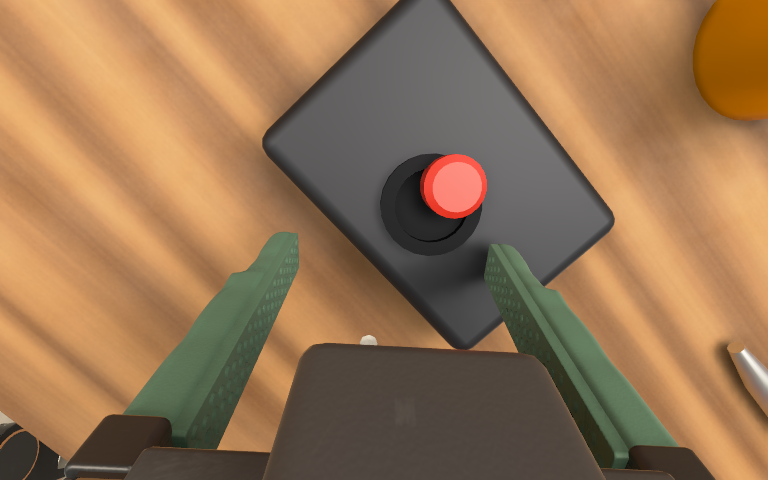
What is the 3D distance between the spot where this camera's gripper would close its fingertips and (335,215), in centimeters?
3.0

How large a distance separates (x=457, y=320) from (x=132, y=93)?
188mm

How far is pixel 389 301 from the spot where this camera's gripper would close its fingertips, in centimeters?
5.4

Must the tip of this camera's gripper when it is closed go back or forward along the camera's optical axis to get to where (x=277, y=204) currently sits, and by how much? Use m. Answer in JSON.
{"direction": "forward", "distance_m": 0.032}

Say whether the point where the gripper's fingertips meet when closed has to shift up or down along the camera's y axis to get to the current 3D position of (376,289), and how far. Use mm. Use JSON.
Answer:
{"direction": "down", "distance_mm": 20}

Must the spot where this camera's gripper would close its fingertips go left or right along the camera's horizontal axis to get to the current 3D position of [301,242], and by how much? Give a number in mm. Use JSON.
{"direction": "left", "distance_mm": 47}

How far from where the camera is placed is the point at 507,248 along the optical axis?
160 mm

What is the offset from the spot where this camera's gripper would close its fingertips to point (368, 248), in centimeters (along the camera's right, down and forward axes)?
(-1.1, -0.3, 0.4)

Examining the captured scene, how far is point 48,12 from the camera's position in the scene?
0.578 feet

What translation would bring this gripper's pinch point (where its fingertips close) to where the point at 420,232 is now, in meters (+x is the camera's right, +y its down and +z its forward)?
(0.012, -0.010, 0.004)

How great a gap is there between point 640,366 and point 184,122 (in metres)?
0.29

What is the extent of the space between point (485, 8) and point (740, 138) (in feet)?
0.51

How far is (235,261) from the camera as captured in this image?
20.5cm

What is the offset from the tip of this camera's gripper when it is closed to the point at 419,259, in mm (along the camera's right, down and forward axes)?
(12, 2, 6)

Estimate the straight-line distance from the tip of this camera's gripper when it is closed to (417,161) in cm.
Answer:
4.1

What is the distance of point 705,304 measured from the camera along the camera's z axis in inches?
8.98

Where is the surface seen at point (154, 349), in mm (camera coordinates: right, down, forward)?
(-125, 60, 212)

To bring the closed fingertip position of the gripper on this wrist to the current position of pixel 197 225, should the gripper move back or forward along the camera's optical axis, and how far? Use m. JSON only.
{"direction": "forward", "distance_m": 0.031}

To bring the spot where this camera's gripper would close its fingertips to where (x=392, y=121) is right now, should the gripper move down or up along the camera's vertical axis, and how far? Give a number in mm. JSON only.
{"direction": "up", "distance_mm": 56}

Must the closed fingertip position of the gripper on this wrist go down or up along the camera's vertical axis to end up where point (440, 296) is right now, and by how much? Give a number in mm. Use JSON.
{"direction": "down", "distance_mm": 19}
